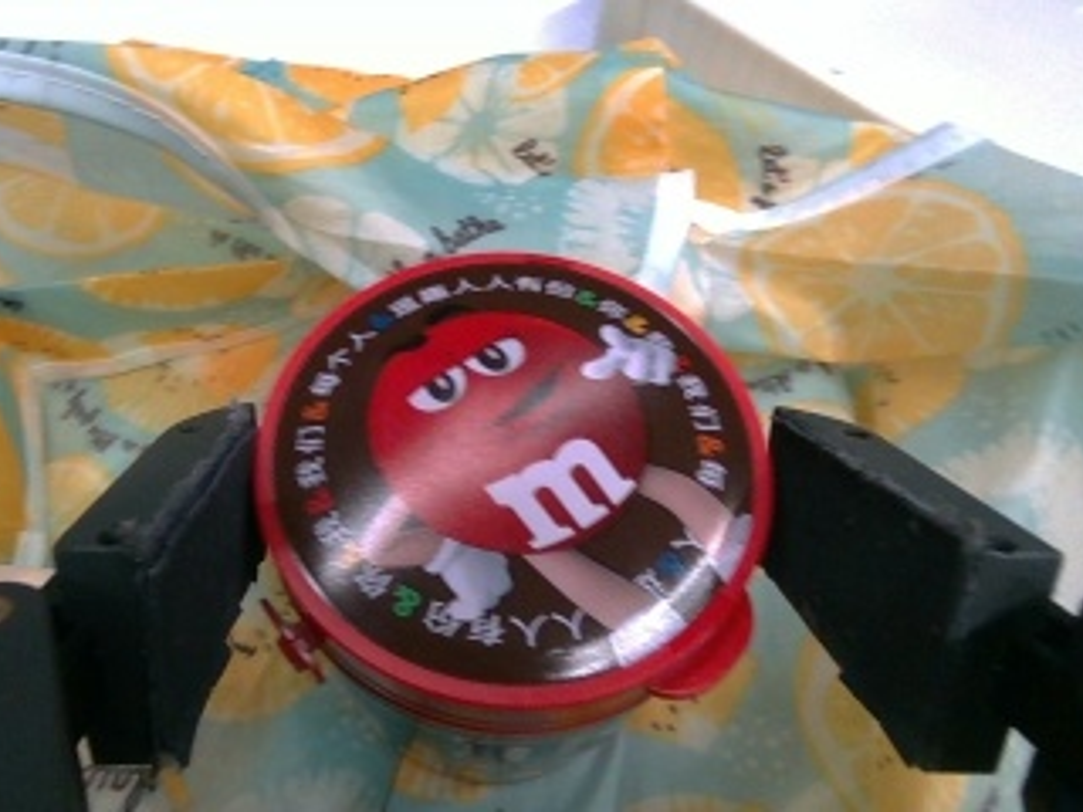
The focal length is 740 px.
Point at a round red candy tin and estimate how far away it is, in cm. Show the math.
Position in the image: (512, 482)
Edge pixels: (258, 493), (769, 493)
Apparent span = 769 - 258 = 511 px
Real span ~ 5.3 cm
Distance = focal length * real span / apparent span = 740 * 5.3 / 511 = 7.7 cm
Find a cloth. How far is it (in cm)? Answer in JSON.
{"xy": [55, 228], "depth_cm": 17.7}
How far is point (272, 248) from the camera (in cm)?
15.9
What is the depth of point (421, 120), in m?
0.183
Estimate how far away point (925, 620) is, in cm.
7.0
